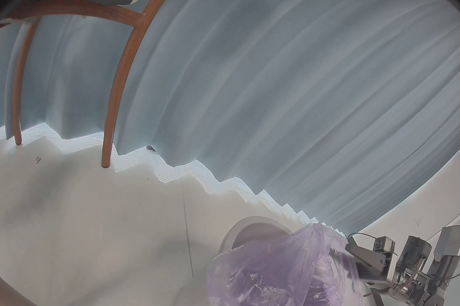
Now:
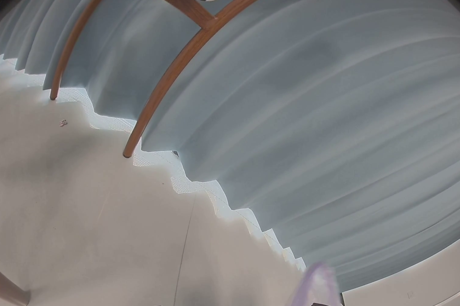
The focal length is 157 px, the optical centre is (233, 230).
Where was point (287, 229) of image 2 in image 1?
[279, 186]
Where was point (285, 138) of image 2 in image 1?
[247, 98]
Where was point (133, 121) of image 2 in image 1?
[100, 133]
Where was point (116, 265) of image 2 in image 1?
[130, 262]
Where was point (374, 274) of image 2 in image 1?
[377, 209]
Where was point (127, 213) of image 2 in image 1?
[124, 215]
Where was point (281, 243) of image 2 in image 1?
[278, 201]
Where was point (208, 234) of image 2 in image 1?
[205, 211]
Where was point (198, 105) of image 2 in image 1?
[155, 96]
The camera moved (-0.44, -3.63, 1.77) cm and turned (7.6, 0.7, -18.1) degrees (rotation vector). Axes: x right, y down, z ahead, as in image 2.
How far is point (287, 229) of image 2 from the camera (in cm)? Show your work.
In image 1: (279, 186)
Lens distortion: small
Without the rotation = (279, 186) rotated by (-7.6, -0.7, 18.1) degrees = (284, 223)
Disparity in y = 223 - 229 = -6 px, too small to triangulate
Depth by eye ≈ 80.9 cm
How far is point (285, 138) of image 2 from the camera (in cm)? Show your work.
In image 1: (247, 98)
Lens distortion: too large to triangulate
Depth by eye ≈ 44.3 cm
